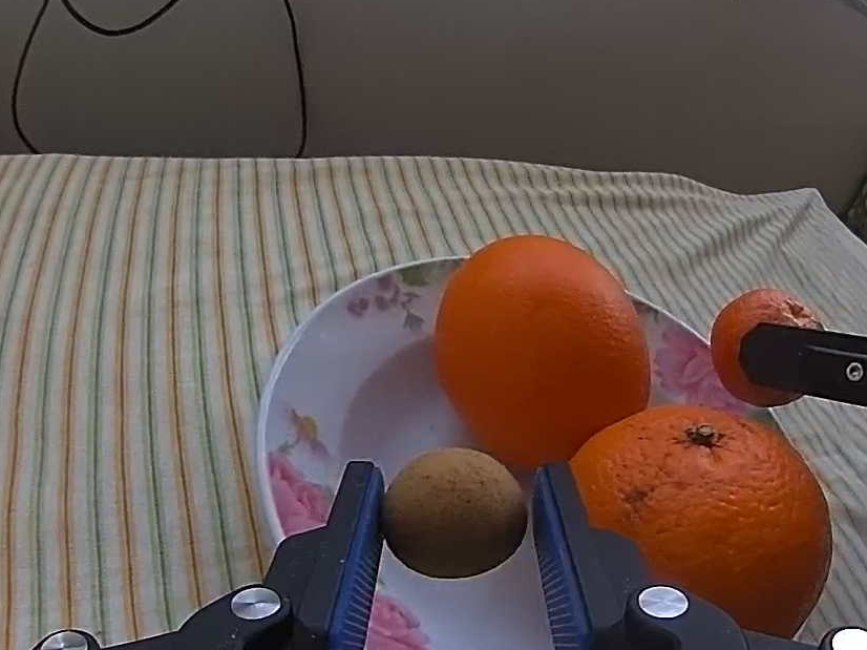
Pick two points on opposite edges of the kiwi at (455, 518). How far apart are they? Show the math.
Real span ~ 2.4 cm
Endpoints: (455, 447), (455, 579)
Span in pixels = 579 - 447 = 132 px
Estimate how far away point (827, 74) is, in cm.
62.9
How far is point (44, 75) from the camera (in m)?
0.398
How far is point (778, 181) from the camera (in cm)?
72.7
